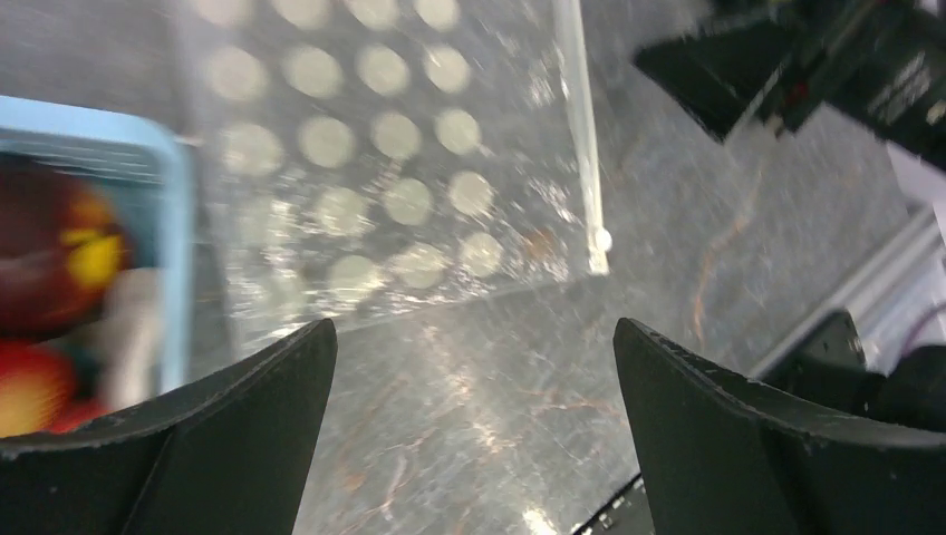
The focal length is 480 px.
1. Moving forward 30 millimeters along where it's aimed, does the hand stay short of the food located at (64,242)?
Yep.
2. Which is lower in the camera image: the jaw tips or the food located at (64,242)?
The jaw tips.
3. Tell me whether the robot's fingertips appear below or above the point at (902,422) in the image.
Above.
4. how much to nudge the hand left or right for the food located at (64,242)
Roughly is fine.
155 millimeters left.
